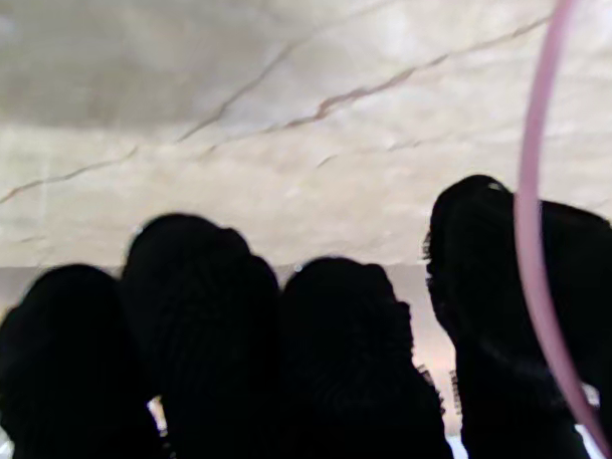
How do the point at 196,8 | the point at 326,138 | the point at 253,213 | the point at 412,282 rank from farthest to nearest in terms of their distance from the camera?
the point at 412,282
the point at 253,213
the point at 326,138
the point at 196,8

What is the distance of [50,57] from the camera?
0.17m

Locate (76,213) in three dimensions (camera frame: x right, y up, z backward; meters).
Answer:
(-0.105, 0.007, -0.284)

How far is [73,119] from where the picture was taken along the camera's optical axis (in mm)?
197

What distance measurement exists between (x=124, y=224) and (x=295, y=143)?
12.8 centimetres

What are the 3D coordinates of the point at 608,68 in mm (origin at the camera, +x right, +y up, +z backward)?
(93, 50, -160)

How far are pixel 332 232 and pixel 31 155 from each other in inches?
5.79

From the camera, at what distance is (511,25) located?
5.68 inches

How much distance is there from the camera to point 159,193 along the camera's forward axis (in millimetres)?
261

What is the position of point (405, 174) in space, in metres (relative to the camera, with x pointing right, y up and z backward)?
(0.044, 0.024, -0.239)

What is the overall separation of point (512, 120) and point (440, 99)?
3.1cm

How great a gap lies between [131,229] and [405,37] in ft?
0.66

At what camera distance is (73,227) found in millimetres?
304

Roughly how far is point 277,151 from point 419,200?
8.3 cm

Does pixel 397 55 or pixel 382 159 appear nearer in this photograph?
pixel 397 55

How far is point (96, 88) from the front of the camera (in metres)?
0.18

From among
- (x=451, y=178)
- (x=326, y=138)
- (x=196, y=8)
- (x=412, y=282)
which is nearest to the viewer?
(x=196, y=8)

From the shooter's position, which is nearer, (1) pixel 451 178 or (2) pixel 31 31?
(2) pixel 31 31

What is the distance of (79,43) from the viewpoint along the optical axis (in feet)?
0.53

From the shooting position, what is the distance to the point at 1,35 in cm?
15.8

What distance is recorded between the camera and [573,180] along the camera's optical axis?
0.24 meters

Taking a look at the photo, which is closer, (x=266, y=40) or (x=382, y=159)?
(x=266, y=40)

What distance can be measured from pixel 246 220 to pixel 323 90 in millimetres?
127
